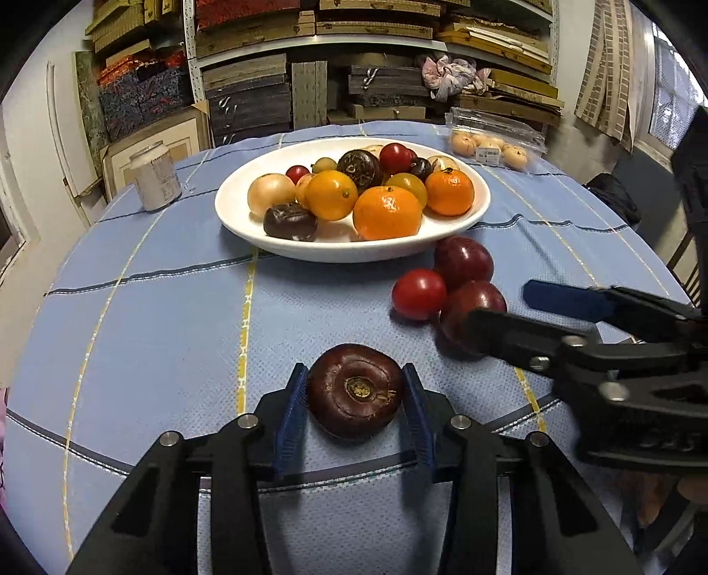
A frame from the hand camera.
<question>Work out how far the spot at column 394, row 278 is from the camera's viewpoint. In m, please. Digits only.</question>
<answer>0.187</answer>
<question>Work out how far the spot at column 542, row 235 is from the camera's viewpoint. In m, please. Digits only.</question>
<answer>0.230</answer>
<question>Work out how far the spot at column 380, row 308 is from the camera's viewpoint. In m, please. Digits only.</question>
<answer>0.171</answer>
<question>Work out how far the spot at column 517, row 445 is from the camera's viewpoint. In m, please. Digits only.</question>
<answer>0.067</answer>
